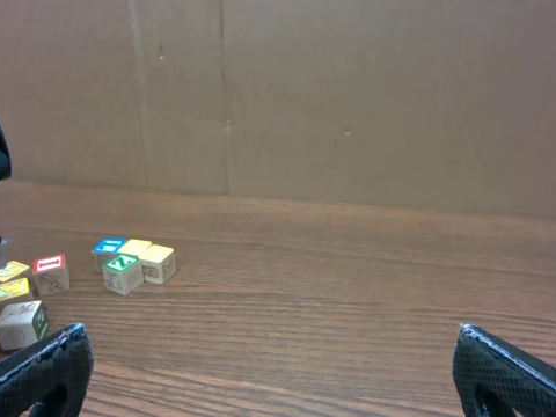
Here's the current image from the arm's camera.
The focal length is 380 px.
Prompt: If a sideways scanning beam hits the yellow block near 14,289 after the small wooden block near 123,279, is it travelling toward the left or right?
Response: left

Prompt: If the image were rotated 180 degrees, which side would the small wooden block near 123,279 be on, left or right?
Response: right

Prompt: Which side of centre, left or right, is the only one the yellow block near 14,289 is present in?
Response: left

